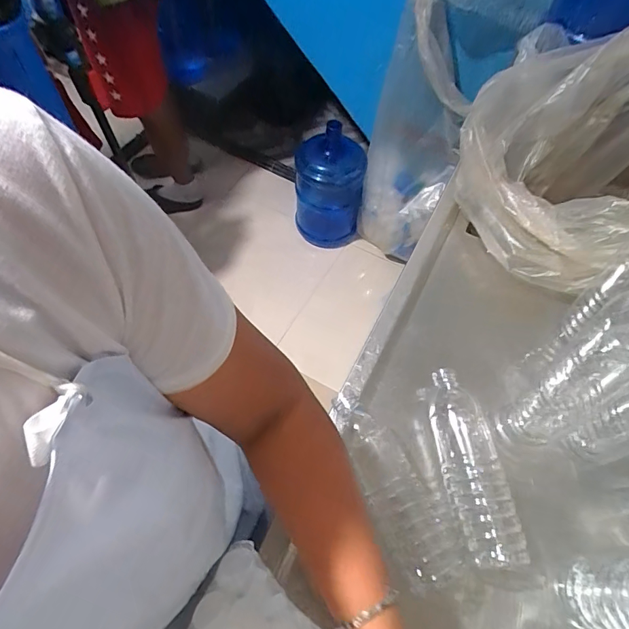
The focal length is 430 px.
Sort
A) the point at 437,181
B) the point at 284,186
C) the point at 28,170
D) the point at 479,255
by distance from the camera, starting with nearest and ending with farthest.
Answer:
1. the point at 28,170
2. the point at 479,255
3. the point at 437,181
4. the point at 284,186

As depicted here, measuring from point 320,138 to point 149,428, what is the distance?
1.554 metres

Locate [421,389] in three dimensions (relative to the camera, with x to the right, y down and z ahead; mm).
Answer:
(137, 96, 547)

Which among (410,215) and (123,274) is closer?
(123,274)

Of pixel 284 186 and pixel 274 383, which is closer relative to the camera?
pixel 274 383

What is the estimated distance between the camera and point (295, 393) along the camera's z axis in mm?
345

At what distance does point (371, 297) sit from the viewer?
79.76 inches

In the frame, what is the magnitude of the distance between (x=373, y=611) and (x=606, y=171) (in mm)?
912

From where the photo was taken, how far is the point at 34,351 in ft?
0.587

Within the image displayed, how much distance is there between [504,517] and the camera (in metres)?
0.440

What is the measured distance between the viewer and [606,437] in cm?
47.1

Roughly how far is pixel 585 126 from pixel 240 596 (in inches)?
33.64

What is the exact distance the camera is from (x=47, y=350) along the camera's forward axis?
183 millimetres

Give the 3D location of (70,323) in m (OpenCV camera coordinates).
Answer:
(-0.108, 0.004, 0.188)

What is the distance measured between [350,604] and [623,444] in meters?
0.353

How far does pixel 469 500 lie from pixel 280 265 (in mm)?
1692

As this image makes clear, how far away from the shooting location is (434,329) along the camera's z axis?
61.7cm

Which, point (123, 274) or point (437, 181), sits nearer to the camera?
point (123, 274)

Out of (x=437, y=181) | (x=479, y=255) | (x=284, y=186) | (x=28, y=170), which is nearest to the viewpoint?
(x=28, y=170)

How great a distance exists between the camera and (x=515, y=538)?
428 millimetres

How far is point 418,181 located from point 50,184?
4.914ft

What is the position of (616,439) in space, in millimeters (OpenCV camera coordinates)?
(328, 136, 464)

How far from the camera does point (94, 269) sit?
0.194m
